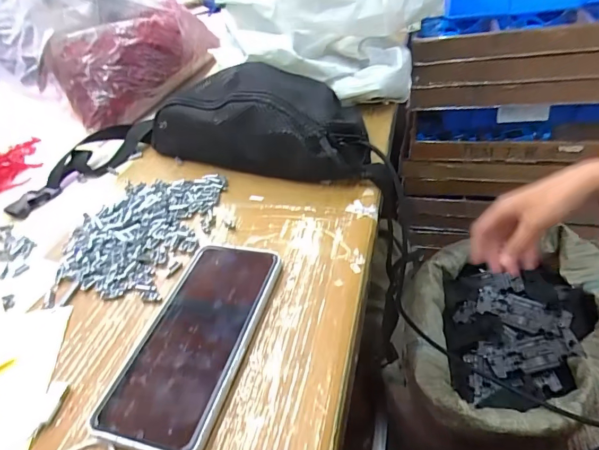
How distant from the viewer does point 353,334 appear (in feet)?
0.94

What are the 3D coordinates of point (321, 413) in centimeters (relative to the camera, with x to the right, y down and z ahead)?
(1.4, 11.8, 24.9)

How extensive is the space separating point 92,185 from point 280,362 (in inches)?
13.81

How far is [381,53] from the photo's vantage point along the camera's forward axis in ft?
1.77

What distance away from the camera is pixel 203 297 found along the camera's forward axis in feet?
1.03

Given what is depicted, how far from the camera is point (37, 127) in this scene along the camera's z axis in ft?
2.07

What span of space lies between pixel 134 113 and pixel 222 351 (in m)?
0.43

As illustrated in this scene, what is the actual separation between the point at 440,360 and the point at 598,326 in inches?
9.19

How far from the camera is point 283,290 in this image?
0.32m

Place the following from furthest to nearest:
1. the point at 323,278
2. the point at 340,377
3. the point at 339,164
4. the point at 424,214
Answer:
the point at 424,214, the point at 339,164, the point at 323,278, the point at 340,377

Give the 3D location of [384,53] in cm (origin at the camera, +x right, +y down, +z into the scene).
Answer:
(11.4, -22.9, 53.4)

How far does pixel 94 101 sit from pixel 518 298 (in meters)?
0.69

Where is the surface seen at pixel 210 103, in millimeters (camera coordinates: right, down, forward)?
(-99, -136, 448)

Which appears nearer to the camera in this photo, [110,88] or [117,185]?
[117,185]

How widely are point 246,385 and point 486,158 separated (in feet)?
2.65

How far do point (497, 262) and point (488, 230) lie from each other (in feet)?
0.12

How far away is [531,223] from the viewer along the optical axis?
1.313 ft

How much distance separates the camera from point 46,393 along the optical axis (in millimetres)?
285

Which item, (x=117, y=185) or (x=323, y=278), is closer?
(x=323, y=278)

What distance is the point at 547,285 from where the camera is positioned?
63.0 centimetres

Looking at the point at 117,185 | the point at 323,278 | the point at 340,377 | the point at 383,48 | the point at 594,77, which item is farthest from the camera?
the point at 594,77

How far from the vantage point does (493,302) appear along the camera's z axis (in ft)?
2.10

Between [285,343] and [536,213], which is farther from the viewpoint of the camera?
[536,213]
